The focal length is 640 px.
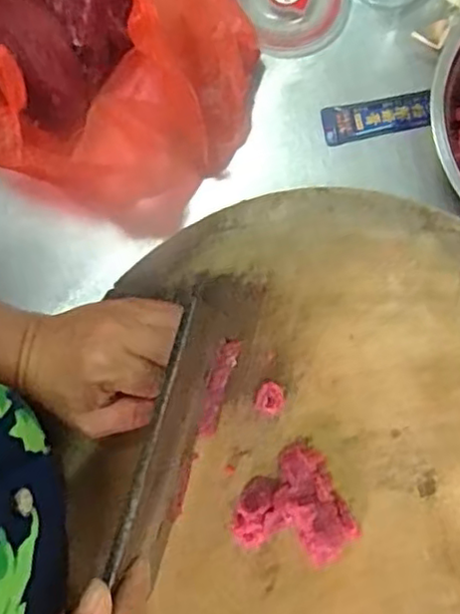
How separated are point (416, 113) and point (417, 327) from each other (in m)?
0.170

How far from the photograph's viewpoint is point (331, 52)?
504 millimetres

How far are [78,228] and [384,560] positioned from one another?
331mm

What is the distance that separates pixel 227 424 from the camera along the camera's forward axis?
45.7 centimetres

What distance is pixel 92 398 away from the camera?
409 mm

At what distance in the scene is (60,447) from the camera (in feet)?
1.489

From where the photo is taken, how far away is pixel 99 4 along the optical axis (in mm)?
472

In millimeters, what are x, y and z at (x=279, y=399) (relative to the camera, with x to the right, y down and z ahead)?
(35, 59, 447)

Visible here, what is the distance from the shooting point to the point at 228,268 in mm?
454

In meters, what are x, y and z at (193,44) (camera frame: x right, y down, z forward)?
(-0.024, -0.177, 0.416)

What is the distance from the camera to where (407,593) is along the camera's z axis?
0.433 meters

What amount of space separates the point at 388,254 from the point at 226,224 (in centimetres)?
11.7

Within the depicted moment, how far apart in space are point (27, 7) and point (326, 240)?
0.938 ft

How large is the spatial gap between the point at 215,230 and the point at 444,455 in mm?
218

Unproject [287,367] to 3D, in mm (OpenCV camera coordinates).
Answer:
(42, 38, 454)

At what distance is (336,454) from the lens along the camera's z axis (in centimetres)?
45.1

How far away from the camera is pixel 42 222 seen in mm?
530

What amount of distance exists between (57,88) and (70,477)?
267 millimetres
